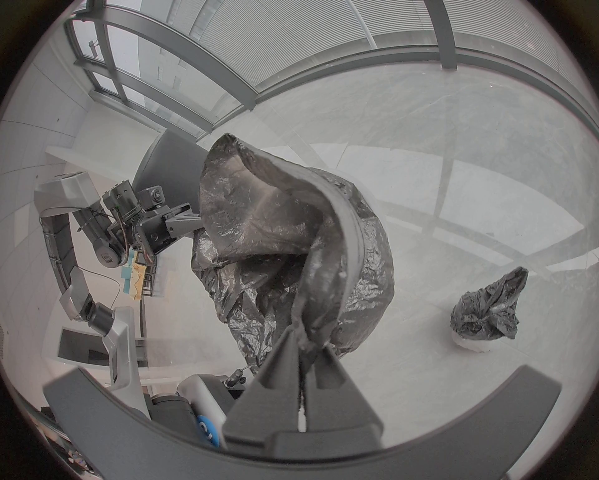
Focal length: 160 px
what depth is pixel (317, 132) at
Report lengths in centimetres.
58.1 centimetres
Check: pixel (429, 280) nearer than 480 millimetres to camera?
yes
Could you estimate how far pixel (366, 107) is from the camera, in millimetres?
467 millimetres
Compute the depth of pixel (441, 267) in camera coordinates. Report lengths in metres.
0.258 metres
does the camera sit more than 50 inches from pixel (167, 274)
yes
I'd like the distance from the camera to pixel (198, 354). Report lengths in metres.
0.722 metres
